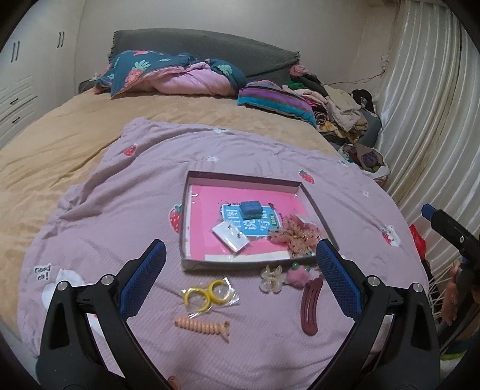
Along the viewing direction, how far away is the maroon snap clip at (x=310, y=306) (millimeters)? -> 256 mm
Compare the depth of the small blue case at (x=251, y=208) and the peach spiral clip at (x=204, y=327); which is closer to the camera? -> The peach spiral clip
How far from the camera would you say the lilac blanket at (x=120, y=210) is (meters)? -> 0.316 m
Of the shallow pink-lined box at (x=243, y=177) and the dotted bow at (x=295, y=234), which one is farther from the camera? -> The shallow pink-lined box
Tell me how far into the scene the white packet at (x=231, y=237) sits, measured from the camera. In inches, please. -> 13.0 in
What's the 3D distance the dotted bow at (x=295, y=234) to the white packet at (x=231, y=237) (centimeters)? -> 13.5 cm
